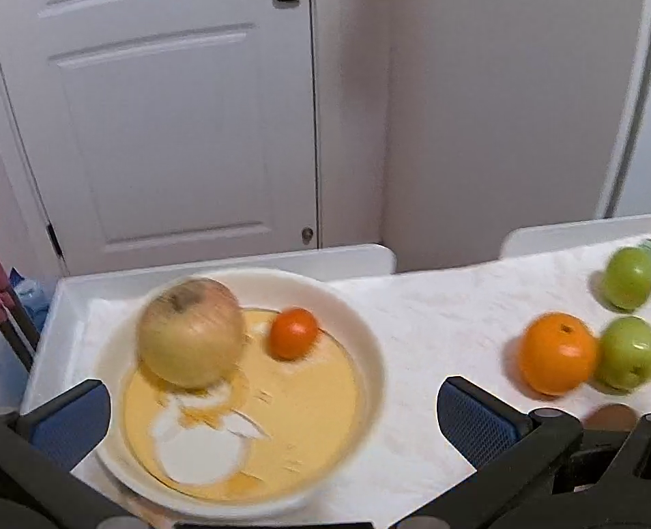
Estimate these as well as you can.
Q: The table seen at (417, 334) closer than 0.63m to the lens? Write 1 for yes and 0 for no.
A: 1
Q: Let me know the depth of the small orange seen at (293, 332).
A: Depth: 34cm.
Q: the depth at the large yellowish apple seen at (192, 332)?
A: It's 30cm away.
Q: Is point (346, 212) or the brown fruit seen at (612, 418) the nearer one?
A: The brown fruit seen at (612, 418) is closest.
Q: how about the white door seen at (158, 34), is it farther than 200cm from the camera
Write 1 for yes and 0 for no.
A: 0
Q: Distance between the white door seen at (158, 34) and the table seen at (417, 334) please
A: approx 97cm
